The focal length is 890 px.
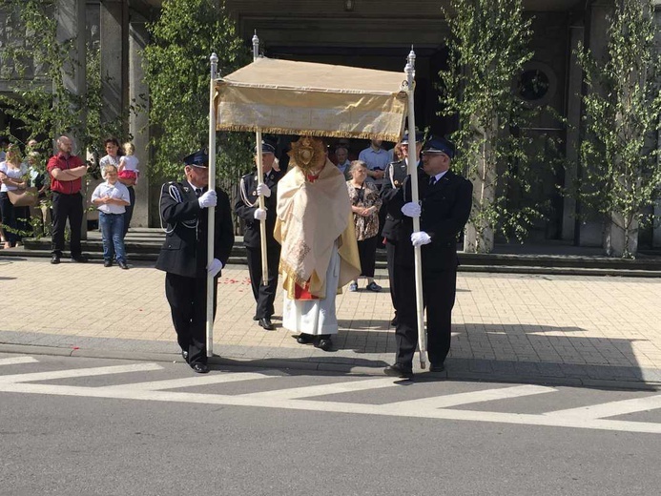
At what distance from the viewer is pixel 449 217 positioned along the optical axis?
759 centimetres

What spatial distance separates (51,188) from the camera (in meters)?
13.7

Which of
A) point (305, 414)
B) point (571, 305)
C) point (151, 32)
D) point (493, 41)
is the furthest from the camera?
point (151, 32)

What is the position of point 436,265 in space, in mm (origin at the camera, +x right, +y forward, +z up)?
(895, 7551, -149)

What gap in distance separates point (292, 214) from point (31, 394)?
287cm

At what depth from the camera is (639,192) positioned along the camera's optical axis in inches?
526

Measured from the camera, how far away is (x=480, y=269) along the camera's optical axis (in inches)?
527

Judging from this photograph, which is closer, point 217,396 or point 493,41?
point 217,396

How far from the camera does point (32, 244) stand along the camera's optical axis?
14.2 metres

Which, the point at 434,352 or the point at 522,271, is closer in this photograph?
the point at 434,352

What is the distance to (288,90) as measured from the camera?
7180 mm

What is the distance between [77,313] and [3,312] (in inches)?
30.9

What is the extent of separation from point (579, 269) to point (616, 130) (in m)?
2.15

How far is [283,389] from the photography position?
700 centimetres

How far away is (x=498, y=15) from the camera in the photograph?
43.5ft

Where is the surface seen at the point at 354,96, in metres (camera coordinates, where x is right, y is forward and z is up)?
(0.19, 7.14, 1.21)

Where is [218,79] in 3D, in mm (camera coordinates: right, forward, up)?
(-902, 7223, 1361)

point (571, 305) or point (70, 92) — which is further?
point (70, 92)

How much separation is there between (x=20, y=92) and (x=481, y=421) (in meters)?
10.6

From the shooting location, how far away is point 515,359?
812cm

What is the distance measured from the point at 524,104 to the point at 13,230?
27.1ft

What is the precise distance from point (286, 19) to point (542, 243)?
6.57 meters

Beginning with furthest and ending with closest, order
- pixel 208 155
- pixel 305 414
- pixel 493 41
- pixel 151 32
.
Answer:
pixel 151 32 > pixel 493 41 > pixel 208 155 > pixel 305 414
